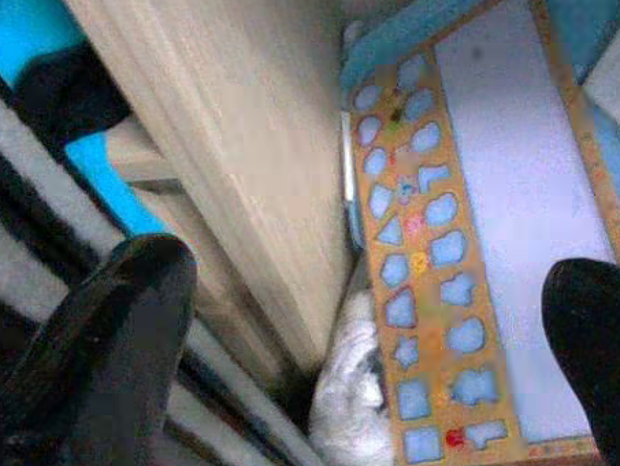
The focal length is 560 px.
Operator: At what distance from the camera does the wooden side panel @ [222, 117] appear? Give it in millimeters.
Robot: It's about 269 millimetres away.
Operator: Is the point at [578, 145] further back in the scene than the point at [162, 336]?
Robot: Yep.
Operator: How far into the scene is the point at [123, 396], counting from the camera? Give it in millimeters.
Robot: 73 millimetres, roughly.
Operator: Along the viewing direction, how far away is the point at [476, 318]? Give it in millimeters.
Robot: About 356 millimetres from the camera.
